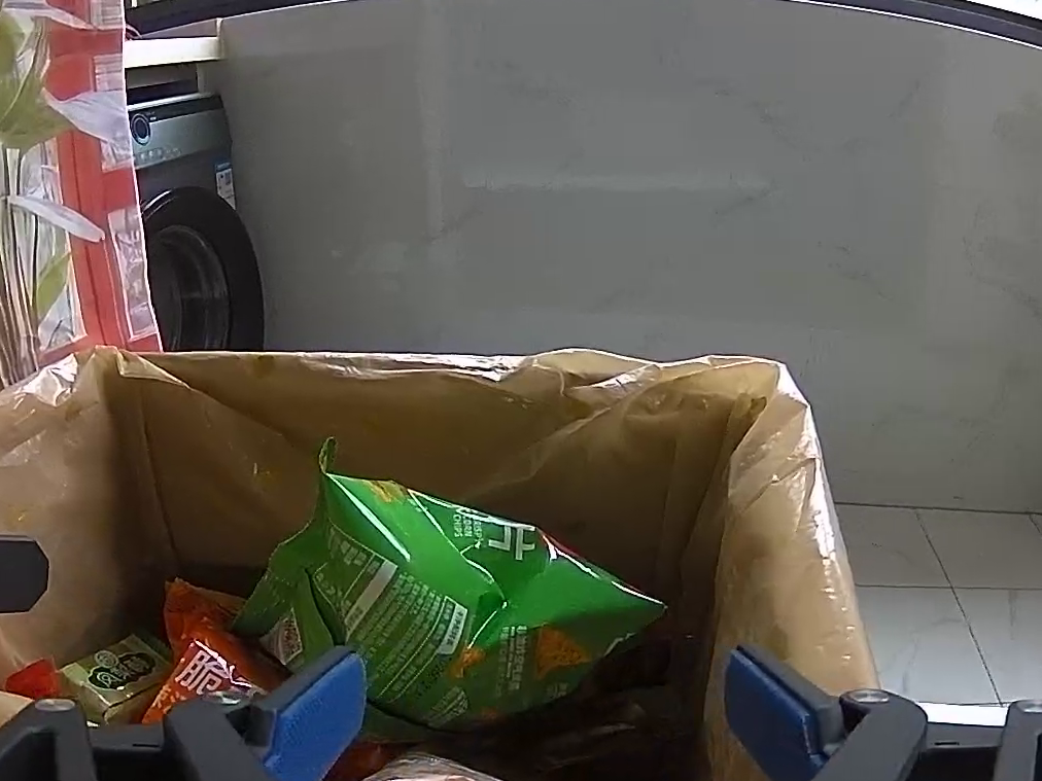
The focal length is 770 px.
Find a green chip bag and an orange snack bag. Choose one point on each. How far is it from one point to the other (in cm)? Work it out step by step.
Green chip bag: at (443, 595), depth: about 21.8 cm
Orange snack bag: at (202, 667), depth: about 25.1 cm
Gap in the image plane: about 9.9 cm
Depth gap = 25.1 - 21.8 = 3.3 cm
Total distance = sqrt(gap in the image plane^2 + depth gap^2) = sqrt(9.9^2 + 3.3^2) = 10.4 cm
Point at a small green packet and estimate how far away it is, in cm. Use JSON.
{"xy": [119, 667], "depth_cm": 29.0}
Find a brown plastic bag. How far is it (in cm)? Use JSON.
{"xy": [803, 512], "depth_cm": 18.8}
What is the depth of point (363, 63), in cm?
123.1
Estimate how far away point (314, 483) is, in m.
0.309
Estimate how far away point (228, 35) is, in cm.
122.4
